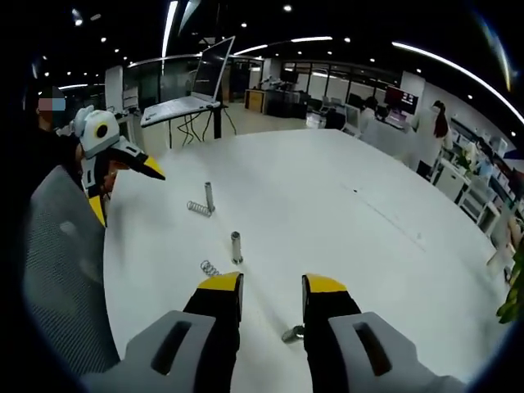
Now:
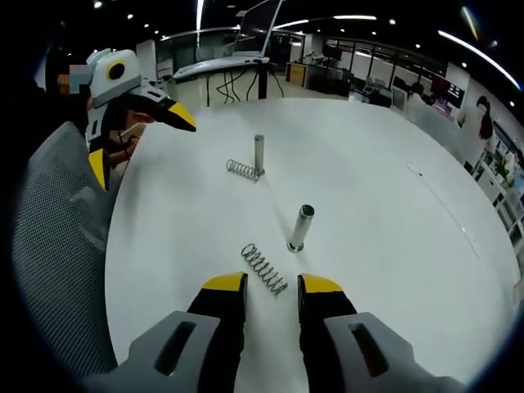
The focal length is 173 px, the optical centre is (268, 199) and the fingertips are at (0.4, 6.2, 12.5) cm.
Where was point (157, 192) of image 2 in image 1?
[139, 228]
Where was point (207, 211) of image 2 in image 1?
[176, 240]
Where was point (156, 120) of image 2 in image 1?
[132, 169]
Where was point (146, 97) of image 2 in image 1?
[125, 152]
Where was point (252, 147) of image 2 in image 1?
[204, 191]
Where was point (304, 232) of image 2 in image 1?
[239, 250]
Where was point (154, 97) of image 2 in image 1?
[131, 152]
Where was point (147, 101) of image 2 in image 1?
[126, 155]
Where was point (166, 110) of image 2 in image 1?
[142, 164]
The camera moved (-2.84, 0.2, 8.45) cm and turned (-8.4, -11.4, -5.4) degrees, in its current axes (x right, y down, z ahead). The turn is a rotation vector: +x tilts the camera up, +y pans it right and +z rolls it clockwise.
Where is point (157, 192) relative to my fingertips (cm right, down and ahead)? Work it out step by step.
Match in image 1: (139, 228)
Lens distortion: too large to triangulate
Depth: about 21.3 cm
Right of the camera: about -16.1 cm
Down from the camera: about -1.0 cm
Offset = (right, down, depth) - fingertips = (-16.1, -1.0, 21.3) - (0.4, 6.2, 12.5) = (-16.5, -7.2, 8.8) cm
Would closing now pinch that exact spot? no
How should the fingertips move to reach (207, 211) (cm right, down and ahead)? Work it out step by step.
Match in image 1: (176, 240)
Lens distortion: too large to triangulate
Depth: about 19.5 cm
Right of the camera: about -7.2 cm
Down from the camera: about 1.4 cm
Offset = (right, down, depth) - fingertips = (-7.2, 1.4, 19.5) - (0.4, 6.2, 12.5) = (-7.6, -4.8, 7.0) cm
Would closing now pinch that exact spot? no
